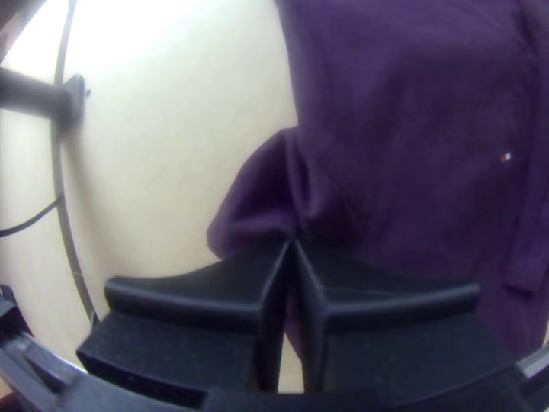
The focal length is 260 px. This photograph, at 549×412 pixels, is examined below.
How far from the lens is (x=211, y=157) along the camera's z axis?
138mm

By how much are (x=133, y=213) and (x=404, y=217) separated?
158 mm

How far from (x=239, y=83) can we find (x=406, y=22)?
0.103m

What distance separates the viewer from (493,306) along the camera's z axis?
10.9 centimetres

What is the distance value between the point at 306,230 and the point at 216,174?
5.8cm

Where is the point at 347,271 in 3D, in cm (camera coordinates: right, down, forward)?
(1.8, 1.7, 6.2)

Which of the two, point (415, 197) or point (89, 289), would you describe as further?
point (89, 289)

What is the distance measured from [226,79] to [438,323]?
5.71 inches

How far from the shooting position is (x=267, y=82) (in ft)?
0.424

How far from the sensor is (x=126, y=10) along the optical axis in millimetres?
145

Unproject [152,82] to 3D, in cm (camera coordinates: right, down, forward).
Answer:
(-8.1, -7.7, 14.3)

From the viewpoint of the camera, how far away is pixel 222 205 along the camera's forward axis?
129mm

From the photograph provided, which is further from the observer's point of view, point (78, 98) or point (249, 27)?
point (78, 98)

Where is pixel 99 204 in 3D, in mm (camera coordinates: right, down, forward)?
(-126, 3, 158)

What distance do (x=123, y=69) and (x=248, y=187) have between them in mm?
133

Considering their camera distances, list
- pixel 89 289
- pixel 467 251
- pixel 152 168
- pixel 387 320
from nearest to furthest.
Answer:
1. pixel 387 320
2. pixel 467 251
3. pixel 152 168
4. pixel 89 289

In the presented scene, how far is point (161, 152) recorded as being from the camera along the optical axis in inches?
5.67

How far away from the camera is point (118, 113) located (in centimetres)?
15.0

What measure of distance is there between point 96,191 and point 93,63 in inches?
4.19

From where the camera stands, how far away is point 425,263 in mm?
116

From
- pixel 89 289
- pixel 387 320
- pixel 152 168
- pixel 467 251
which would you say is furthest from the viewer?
pixel 89 289

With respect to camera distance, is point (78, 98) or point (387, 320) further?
point (78, 98)

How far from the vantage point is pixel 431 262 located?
4.53 inches
